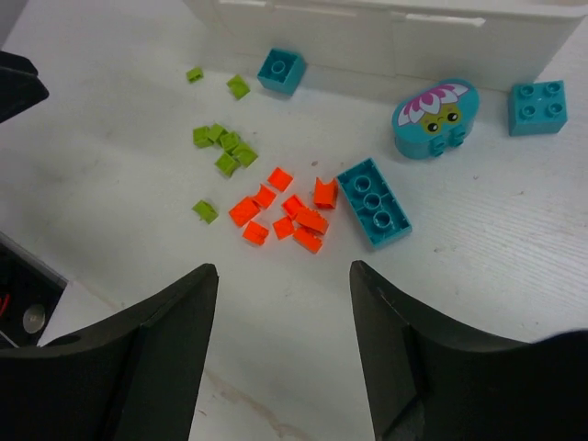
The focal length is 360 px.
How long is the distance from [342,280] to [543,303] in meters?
0.138

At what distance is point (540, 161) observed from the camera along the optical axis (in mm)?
263

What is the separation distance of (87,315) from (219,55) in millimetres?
299

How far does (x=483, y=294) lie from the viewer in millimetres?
255

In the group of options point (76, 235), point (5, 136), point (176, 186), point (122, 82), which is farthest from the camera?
point (5, 136)

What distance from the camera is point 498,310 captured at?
24.9 cm

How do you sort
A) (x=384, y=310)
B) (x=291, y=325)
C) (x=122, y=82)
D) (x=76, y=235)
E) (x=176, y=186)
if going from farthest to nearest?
(x=122, y=82)
(x=76, y=235)
(x=176, y=186)
(x=291, y=325)
(x=384, y=310)

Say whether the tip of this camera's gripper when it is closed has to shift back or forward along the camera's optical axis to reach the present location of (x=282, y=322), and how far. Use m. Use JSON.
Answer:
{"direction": "forward", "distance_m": 0.147}

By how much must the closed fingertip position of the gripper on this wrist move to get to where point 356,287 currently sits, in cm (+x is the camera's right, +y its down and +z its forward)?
(2.7, 0.3, -2.0)

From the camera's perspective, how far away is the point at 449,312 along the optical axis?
259mm

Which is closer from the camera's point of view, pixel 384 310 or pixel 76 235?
pixel 384 310

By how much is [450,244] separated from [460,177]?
0.053 metres

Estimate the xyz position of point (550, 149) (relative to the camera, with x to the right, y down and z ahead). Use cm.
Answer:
(18.6, -5.4, 26.2)

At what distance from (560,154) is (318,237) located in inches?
7.42

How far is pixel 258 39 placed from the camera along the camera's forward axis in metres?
0.331

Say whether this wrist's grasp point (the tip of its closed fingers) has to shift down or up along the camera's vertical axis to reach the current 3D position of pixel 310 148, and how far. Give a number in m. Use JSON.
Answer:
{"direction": "up", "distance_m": 0.086}

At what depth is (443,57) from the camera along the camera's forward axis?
26.4cm

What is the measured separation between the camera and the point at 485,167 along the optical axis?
10.79 inches

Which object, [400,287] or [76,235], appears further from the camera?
[76,235]

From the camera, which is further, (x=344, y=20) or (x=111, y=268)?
(x=111, y=268)

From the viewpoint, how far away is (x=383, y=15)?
0.241 metres

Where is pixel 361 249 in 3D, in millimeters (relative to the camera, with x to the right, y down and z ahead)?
(52, 21, 290)

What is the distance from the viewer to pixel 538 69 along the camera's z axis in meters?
0.243

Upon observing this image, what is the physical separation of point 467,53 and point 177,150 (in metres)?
0.272

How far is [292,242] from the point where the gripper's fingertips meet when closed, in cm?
16.0

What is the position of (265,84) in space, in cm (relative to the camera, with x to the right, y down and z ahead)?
(-2.8, -13.1, 34.0)

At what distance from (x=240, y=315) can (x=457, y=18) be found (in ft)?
0.875
